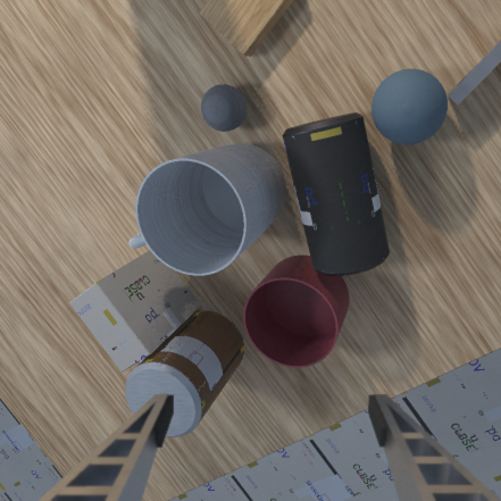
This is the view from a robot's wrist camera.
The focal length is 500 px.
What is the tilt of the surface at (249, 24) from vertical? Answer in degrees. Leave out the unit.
90
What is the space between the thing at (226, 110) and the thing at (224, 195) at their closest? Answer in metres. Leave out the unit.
0.012
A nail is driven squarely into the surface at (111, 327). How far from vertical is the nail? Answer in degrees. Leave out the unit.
0
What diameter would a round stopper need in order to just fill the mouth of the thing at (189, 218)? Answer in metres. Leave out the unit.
0.086
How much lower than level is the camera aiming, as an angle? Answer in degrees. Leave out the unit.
62
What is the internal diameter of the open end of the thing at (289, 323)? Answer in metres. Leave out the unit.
0.081
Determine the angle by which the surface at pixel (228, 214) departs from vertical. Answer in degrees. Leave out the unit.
90
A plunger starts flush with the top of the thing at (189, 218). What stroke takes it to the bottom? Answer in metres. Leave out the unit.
0.108
